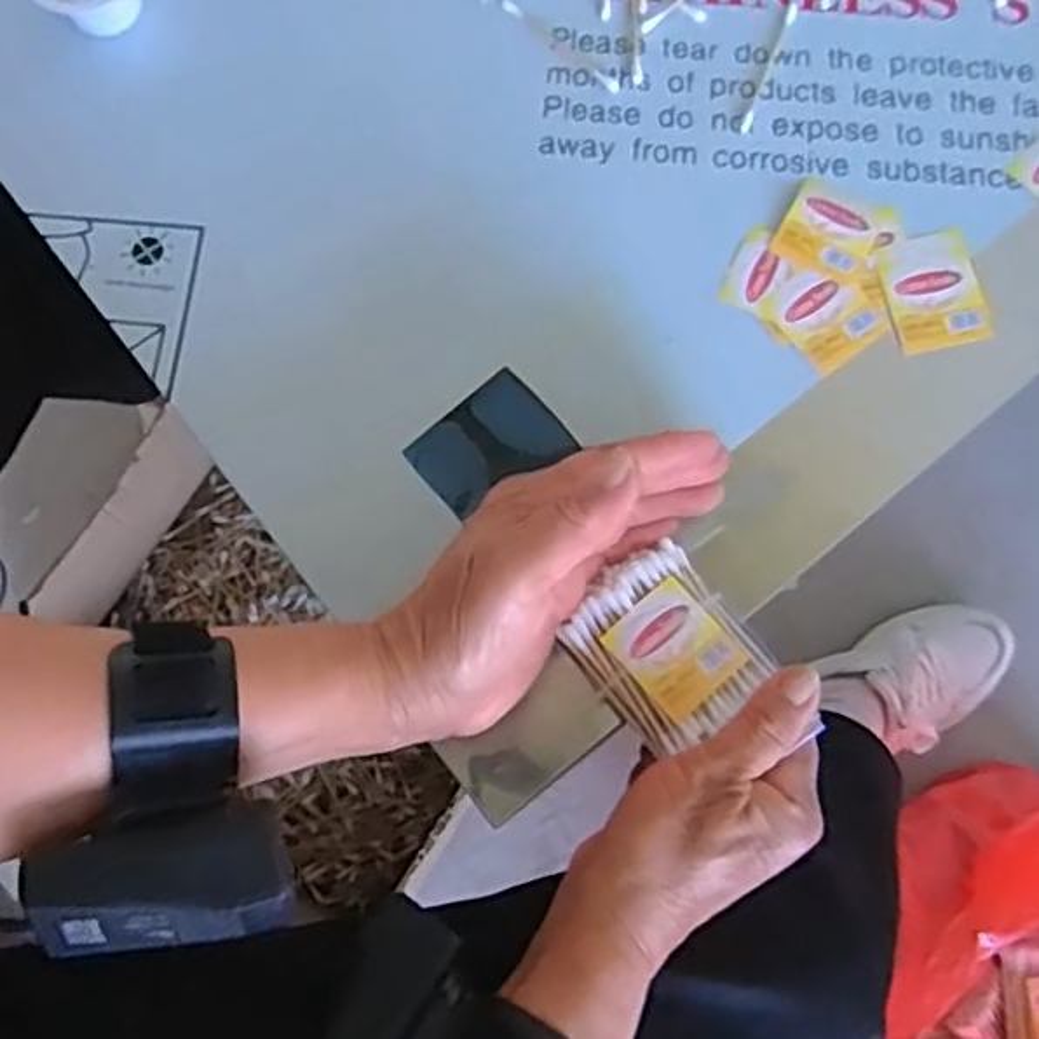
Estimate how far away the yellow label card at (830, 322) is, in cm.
42.1
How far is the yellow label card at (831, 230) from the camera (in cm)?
42.8
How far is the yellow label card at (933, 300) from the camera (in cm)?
42.2
